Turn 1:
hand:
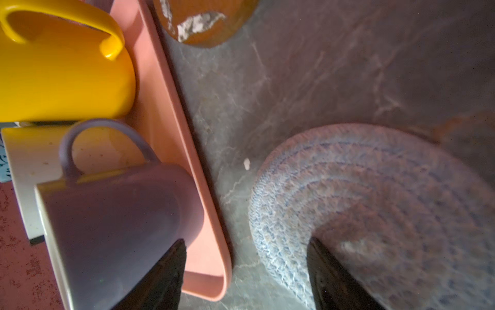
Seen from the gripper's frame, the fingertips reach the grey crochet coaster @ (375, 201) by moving 2.4in to the right, 1.3in up and 0.1in back.
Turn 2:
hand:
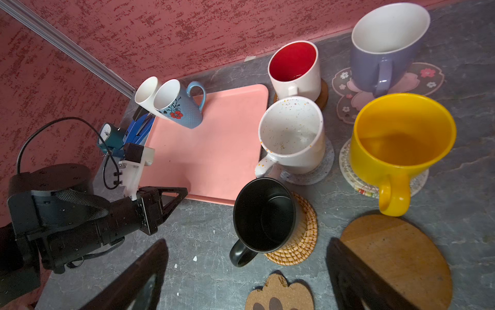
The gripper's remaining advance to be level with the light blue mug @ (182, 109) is 13.3in.
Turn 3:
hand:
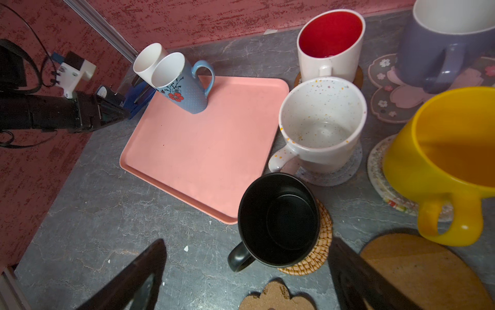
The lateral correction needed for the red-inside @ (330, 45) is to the right.
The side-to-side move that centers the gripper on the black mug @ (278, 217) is 2.1in to the right.
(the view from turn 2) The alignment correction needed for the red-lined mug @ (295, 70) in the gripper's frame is 4.1in to the right and 2.6in up.
